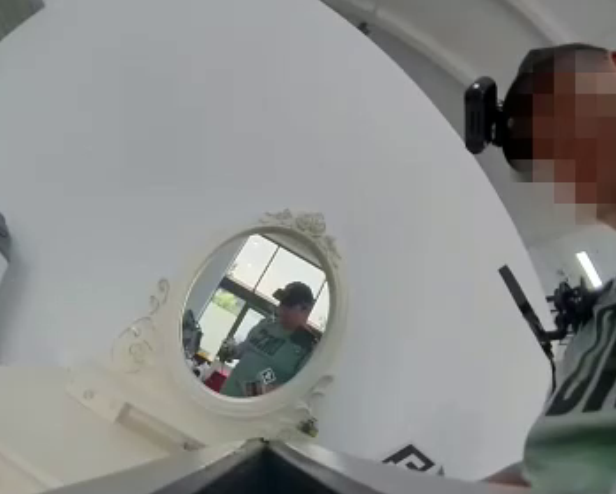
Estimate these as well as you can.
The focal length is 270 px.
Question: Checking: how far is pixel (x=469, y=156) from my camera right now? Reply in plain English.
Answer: The camera's distance to pixel (x=469, y=156) comes out to 1.48 m.

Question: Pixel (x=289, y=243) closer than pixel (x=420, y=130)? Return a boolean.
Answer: true

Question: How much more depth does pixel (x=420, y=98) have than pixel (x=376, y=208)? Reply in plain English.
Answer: The camera's distance to pixel (x=420, y=98) is greater than its distance to pixel (x=376, y=208) by 0.46 m.

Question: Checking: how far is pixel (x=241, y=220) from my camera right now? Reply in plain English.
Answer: The depth of pixel (x=241, y=220) is 0.88 m.

